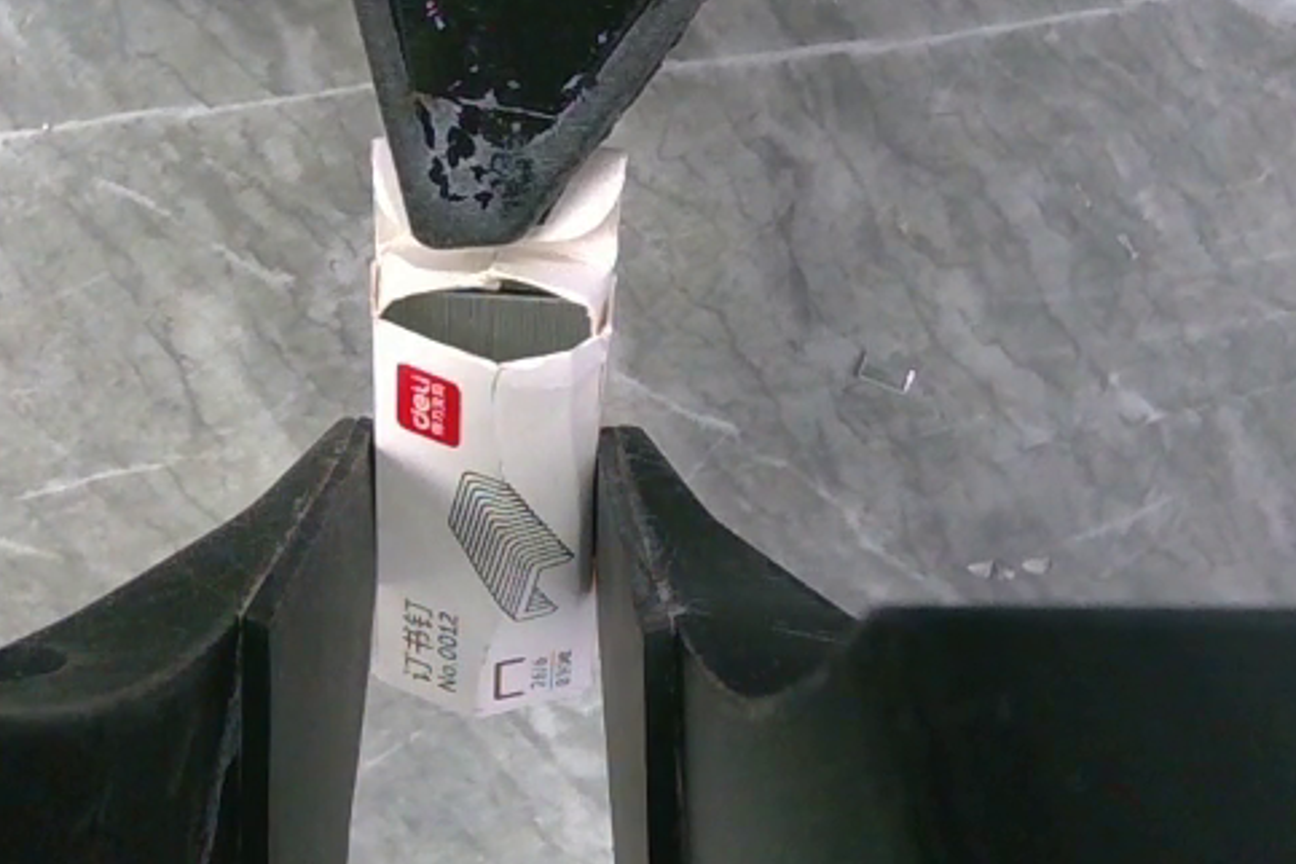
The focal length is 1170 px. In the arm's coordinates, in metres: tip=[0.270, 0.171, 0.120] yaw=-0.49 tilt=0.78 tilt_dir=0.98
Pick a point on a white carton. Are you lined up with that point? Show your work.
White carton: pixel (489, 312)
Where the gripper would land if lowered straight down: (494, 451)
Error right in the picture ≈ -0.002 m
Error up in the picture ≈ 0.021 m
Picture right, in the arm's axes = (cos(yaw), sin(yaw)) = (cos(-0.49), sin(-0.49)) = (0.882, -0.471)
Picture up, in the arm's axes = (-sin(yaw), cos(yaw)) = (0.471, 0.882)
Move = error right · picture right + error up · picture up = -0.002 · (0.882, -0.471) + 0.021 · (0.471, 0.882) = (0.008, 0.019) m
Goal = tip + move = (0.270, 0.171) + (0.008, 0.019) = (0.278, 0.190) m
Length of the move = √(0.008² + 0.019²) = 0.021 m
Lined up (within 0.02 m)? 0.021 ≥ 0.02, so no
